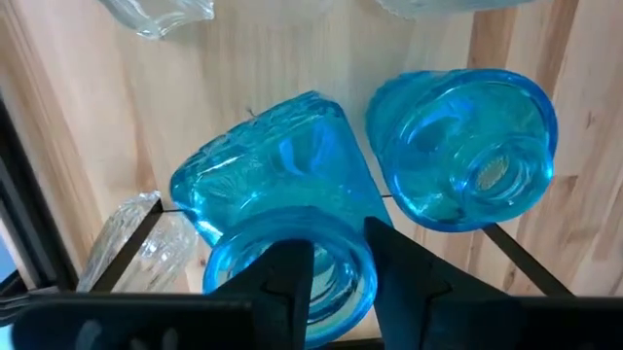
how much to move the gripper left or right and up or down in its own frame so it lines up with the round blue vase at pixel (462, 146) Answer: 4.3cm to the right, then 2.8cm up
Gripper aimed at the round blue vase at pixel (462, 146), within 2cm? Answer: no
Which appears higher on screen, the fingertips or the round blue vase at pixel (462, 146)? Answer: the round blue vase at pixel (462, 146)
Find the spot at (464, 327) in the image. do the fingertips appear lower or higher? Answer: higher
